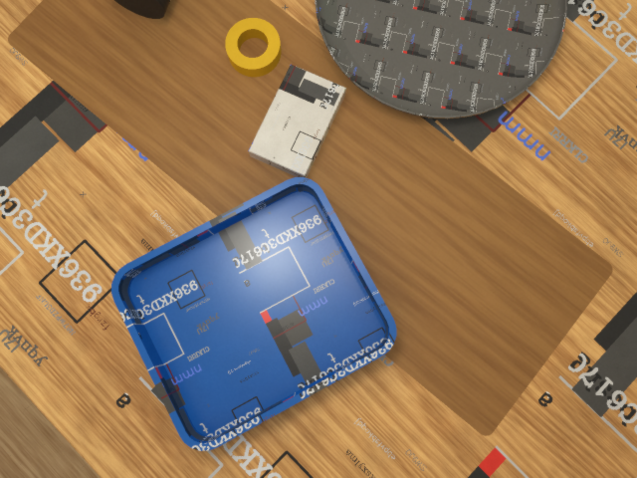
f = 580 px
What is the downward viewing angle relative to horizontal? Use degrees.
82
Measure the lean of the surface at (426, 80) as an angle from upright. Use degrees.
90
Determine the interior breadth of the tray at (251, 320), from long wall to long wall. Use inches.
6.9
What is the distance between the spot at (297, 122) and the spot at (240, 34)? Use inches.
4.5
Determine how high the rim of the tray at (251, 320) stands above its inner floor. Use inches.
1.3
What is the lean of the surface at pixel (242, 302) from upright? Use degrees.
90
